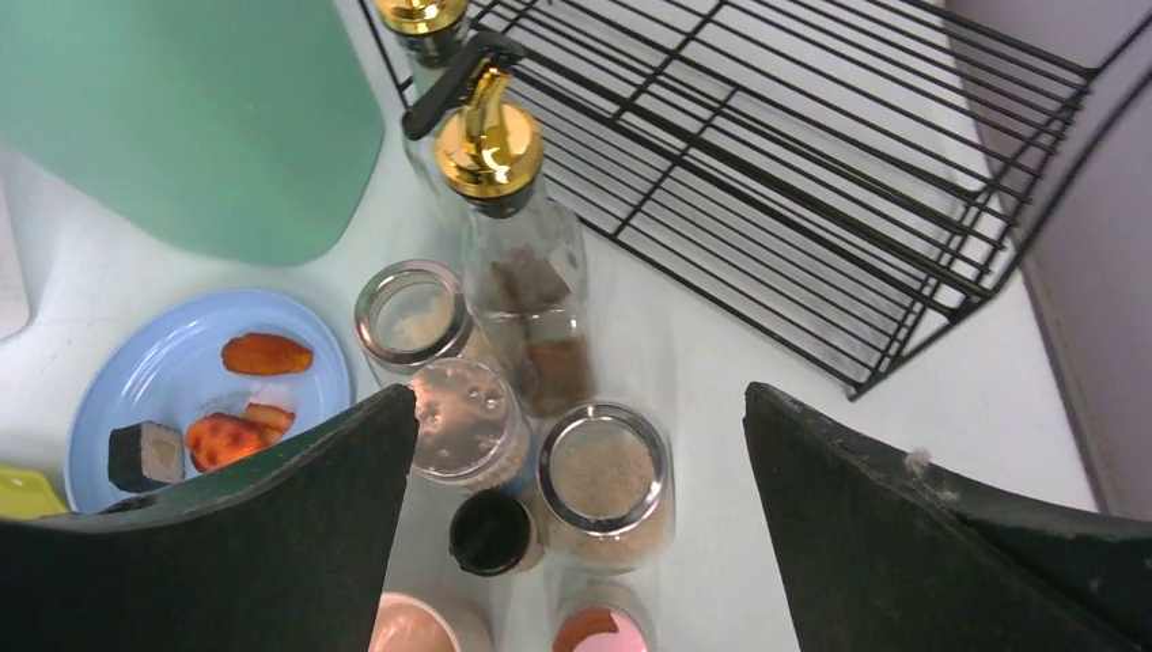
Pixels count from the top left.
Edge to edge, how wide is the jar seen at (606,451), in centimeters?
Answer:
about 6.7 centimeters
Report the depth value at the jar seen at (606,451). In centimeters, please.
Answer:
about 30.4 centimeters
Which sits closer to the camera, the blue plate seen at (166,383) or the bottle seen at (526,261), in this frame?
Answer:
the bottle
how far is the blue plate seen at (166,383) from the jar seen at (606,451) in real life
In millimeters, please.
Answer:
about 354 millimeters
